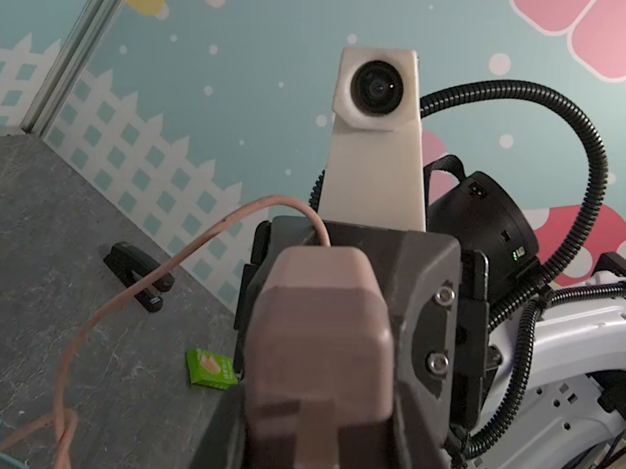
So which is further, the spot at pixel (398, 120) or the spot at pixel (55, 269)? The spot at pixel (55, 269), it's more distant.
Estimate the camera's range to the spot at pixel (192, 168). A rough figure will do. It's 80 cm away.
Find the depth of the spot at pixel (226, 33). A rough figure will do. Close to 74 cm.
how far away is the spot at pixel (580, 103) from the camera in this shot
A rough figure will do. 65 cm or so.
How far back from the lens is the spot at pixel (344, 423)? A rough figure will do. Approximately 8 cm.
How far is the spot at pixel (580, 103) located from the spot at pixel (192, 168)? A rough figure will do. Roughly 63 cm.
